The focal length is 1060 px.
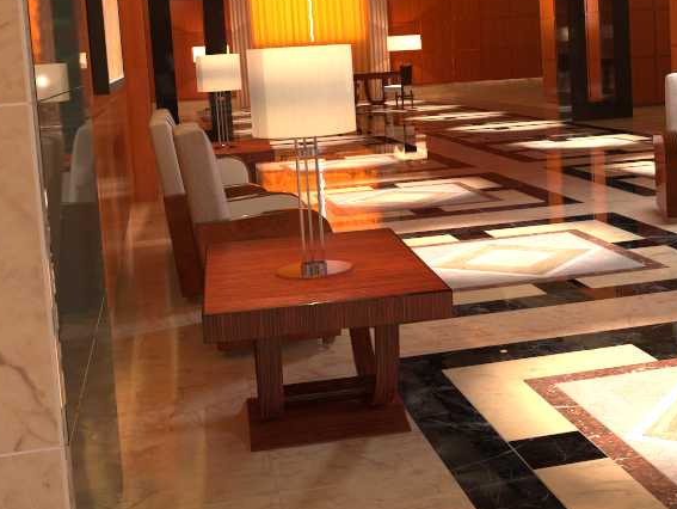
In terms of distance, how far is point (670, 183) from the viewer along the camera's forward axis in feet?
22.0

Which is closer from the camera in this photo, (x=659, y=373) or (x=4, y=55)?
(x=4, y=55)

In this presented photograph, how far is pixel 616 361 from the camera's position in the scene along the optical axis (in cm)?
406

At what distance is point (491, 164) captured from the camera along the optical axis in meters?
10.7

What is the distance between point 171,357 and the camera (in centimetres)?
463

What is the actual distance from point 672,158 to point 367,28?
2006 centimetres

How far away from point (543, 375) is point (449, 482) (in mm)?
987

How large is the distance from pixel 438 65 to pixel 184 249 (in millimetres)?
21838

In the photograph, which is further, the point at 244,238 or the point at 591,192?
the point at 591,192

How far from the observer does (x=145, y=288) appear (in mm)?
6045

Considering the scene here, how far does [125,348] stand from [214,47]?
32.8 feet

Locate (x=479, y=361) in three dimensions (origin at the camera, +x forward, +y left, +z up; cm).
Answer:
(421, -56, -42)

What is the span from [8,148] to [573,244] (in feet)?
16.2

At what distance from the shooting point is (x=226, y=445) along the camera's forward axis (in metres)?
3.56

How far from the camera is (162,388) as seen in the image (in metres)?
4.21

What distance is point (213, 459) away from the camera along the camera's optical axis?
11.3 feet

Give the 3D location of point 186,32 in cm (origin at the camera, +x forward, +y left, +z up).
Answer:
(2545, 363, 531)

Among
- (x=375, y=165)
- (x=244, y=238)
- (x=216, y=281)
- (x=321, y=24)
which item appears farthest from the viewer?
(x=321, y=24)

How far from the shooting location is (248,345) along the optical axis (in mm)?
4517

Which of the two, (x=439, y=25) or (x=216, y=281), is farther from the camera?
(x=439, y=25)

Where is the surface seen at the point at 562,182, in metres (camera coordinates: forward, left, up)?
(9.07, -1.95, 0.62)

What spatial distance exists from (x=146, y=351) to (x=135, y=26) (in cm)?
533

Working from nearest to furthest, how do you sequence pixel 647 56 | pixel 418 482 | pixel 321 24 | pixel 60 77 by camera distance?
pixel 60 77
pixel 418 482
pixel 647 56
pixel 321 24
